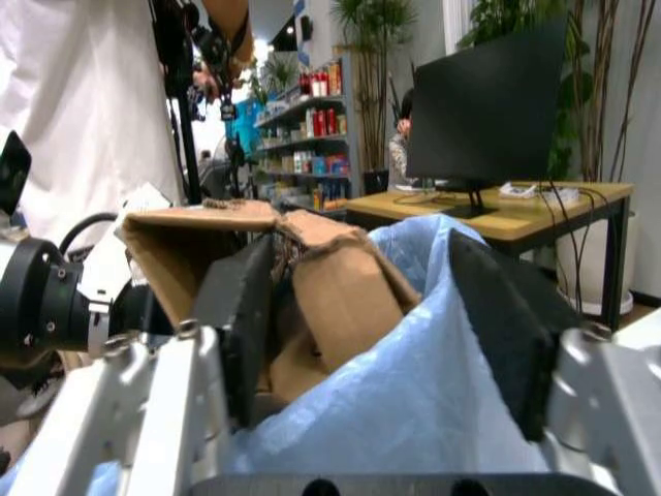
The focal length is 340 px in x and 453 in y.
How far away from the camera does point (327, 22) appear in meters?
4.147

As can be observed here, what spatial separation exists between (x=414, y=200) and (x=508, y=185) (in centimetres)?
41.2

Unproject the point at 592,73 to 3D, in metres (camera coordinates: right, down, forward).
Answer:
(1.684, -0.854, 2.145)

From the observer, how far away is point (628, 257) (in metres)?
2.018

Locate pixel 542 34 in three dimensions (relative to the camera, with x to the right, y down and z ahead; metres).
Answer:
(0.636, -0.486, 0.998)

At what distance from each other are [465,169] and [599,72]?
5.035ft

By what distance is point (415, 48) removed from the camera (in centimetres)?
346.4

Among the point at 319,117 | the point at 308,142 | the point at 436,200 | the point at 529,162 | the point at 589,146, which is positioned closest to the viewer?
the point at 529,162

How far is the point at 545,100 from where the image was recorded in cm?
99.0

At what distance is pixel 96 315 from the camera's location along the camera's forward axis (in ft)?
0.916

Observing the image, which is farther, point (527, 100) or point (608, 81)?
point (608, 81)

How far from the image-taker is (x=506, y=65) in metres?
1.096

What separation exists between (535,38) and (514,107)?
0.509 feet

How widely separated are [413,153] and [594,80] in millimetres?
1480

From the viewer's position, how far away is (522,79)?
1.052 meters

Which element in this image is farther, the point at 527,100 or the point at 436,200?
the point at 436,200

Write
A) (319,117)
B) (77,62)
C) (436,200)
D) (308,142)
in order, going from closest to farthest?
(77,62), (436,200), (319,117), (308,142)

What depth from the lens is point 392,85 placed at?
3.757m

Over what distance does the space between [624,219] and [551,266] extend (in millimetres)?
1360

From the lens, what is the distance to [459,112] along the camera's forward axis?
1.267m

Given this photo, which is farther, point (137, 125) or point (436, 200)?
point (436, 200)

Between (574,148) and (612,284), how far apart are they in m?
1.144

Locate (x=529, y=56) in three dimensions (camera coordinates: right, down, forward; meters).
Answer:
(0.616, -0.452, 1.032)
